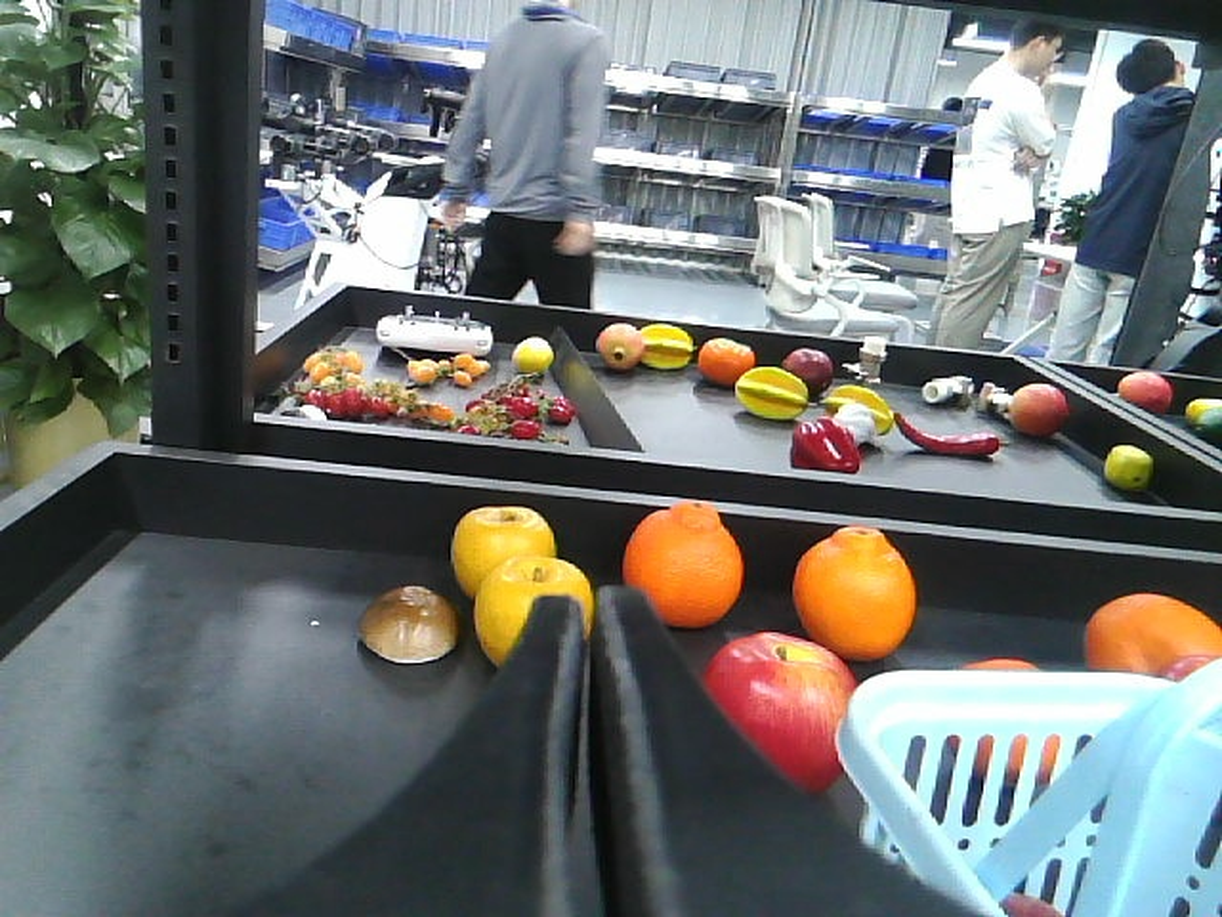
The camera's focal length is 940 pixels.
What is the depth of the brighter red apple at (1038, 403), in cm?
128.3
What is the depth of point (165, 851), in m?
0.452
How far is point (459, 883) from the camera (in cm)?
6.0
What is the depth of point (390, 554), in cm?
77.6
